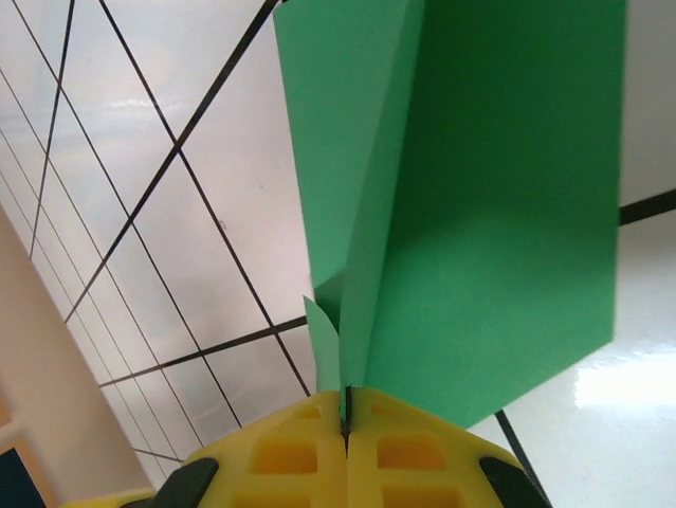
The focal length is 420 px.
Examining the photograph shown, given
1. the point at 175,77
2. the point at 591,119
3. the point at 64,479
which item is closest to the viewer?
the point at 591,119

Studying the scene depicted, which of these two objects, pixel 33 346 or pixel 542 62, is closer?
pixel 542 62

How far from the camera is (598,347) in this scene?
0.335 ft

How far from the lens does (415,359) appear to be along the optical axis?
0.142 m

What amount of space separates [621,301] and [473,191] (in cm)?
4.3

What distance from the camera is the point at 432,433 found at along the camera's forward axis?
0.228ft

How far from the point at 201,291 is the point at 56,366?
488 millimetres

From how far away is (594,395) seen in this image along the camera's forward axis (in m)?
0.108

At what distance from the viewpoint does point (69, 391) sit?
23.01 inches

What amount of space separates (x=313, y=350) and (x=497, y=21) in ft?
0.465

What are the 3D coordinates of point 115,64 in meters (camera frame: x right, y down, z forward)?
(-0.113, -0.097, 0.212)

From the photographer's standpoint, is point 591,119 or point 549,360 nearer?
point 591,119

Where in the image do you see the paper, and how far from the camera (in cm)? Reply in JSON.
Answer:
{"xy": [485, 211], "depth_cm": 10.8}

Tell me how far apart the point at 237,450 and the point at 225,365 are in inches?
8.00

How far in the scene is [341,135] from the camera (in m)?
0.130

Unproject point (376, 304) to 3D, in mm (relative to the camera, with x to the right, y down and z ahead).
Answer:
(13, 17, 145)

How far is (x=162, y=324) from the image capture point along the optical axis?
30.8 cm

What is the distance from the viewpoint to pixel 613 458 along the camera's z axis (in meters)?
0.110
